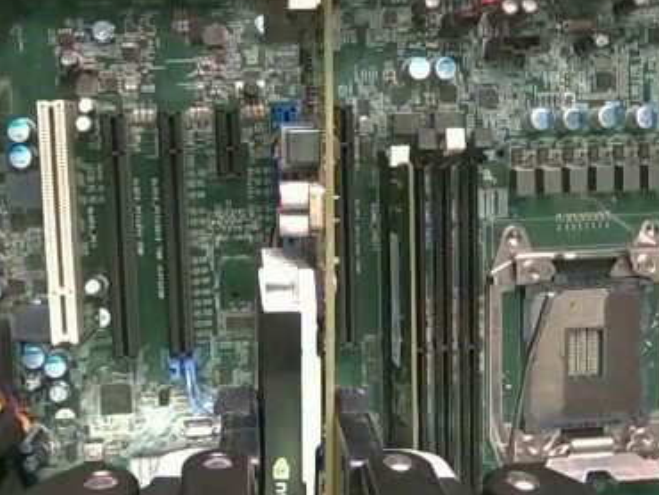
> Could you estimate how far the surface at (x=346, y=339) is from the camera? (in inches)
The camera is 10.7 inches from the surface at (x=346, y=339).
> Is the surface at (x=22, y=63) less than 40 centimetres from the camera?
Yes.
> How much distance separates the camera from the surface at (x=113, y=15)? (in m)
The camera is 0.241 metres from the surface at (x=113, y=15).
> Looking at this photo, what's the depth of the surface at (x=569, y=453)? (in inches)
Estimated at 11.4 inches.
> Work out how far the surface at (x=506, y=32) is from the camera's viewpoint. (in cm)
Roughly 26.6 centimetres.
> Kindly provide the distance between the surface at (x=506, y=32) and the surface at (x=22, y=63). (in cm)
17.9 centimetres or so.
